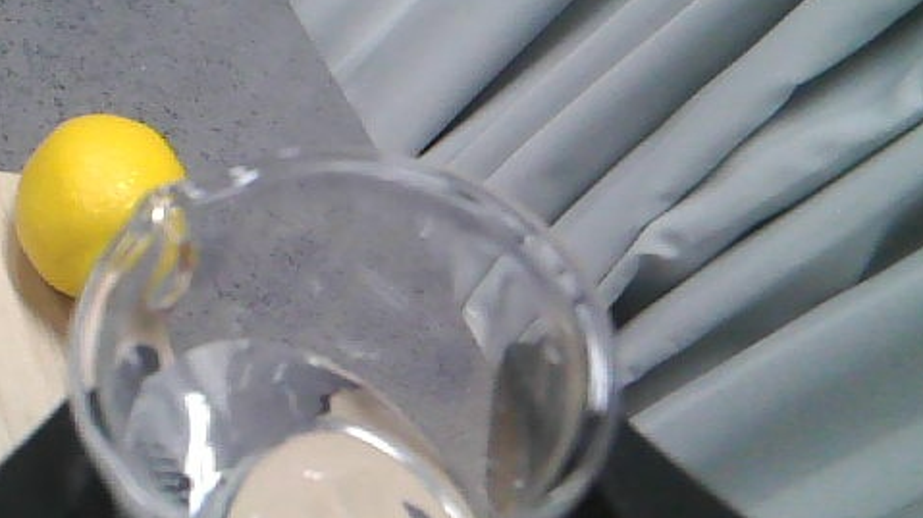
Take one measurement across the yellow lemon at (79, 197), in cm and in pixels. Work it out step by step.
Actual span ≈ 6.7 cm
Edges: (27, 257), (146, 123)
Span in pixels = sqrt((146 - 27)^2 + (257 - 123)^2) = 179 px
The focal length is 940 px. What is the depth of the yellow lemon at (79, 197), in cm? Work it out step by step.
Distance = focal length * actual span / span in pixels = 940 * 6.7 / 179 = 35.2 cm
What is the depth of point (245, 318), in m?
0.114
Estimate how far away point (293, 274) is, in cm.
11.4
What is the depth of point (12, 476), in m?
0.084
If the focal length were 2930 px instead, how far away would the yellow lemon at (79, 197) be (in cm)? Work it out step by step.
Distance = focal length * actual span / span in pixels = 2930 * 6.7 / 179 = 109.7 cm
